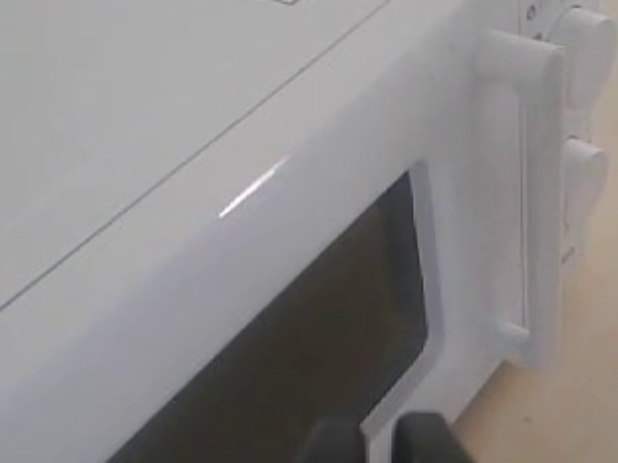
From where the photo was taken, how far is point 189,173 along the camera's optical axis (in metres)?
0.32

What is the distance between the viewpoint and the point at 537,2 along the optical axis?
41.6cm

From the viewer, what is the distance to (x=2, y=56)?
390mm

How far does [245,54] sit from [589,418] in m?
0.29

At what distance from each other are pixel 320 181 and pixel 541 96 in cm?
10.8

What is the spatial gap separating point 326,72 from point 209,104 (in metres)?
0.04

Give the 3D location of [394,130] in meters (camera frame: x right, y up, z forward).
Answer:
(0.032, 0.037, 0.360)

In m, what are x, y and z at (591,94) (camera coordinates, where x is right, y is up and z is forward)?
(0.132, 0.064, 0.453)

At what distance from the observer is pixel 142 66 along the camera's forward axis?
36.9cm

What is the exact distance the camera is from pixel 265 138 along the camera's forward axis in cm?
32.6

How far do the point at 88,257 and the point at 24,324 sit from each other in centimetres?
2.8

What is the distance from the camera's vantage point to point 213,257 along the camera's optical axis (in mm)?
305

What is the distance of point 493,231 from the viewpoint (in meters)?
0.46

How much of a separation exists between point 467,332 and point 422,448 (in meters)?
0.38

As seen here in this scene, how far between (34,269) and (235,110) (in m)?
0.09

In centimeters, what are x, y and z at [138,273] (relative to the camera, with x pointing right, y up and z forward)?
(-4.9, -1.2, 28.7)

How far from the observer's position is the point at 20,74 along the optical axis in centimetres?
37.8

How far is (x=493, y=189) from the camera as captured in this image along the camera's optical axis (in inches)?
17.27
